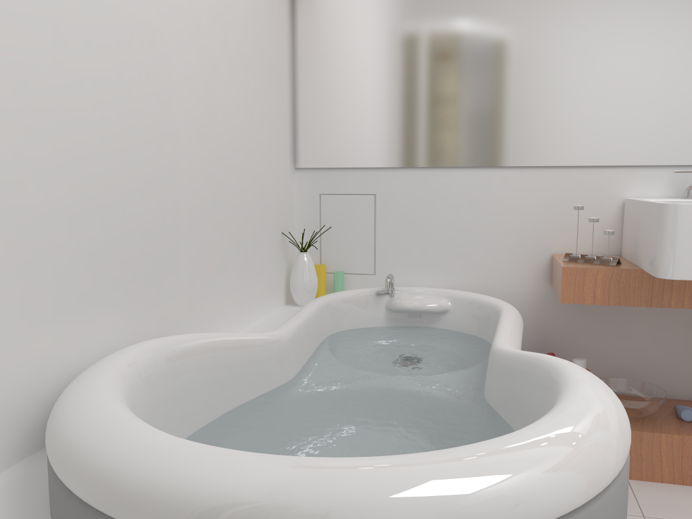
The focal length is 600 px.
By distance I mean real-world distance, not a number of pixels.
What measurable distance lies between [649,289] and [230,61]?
1505mm

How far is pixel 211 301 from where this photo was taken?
70.4 inches

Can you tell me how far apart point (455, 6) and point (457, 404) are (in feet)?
5.04

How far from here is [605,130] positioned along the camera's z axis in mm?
2199

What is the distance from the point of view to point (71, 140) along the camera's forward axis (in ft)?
3.87

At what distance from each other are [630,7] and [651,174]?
1.96ft

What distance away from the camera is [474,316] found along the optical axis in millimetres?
2193

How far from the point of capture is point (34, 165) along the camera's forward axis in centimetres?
109

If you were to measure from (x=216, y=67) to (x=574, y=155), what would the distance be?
1332 mm

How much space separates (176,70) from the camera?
156cm

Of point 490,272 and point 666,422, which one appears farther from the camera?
point 490,272

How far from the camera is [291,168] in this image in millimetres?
2460

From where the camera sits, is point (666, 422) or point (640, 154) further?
point (640, 154)

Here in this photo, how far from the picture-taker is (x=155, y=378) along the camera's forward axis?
1219 millimetres

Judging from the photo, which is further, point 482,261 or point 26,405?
point 482,261

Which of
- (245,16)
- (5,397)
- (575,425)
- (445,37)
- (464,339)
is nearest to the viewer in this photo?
(575,425)

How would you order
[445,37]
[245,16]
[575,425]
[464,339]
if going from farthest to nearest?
[445,37] → [464,339] → [245,16] → [575,425]

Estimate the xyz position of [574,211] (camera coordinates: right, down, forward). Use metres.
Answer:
(0.87, -0.18, 2.27)

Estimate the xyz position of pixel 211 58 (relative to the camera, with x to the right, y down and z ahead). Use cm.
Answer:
(-39, -59, 175)

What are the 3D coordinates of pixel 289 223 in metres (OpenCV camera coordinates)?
(-0.23, -0.15, 2.46)

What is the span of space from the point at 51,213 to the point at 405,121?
60.6 inches

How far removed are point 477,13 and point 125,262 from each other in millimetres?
1628

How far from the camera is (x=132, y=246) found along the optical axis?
1.39m
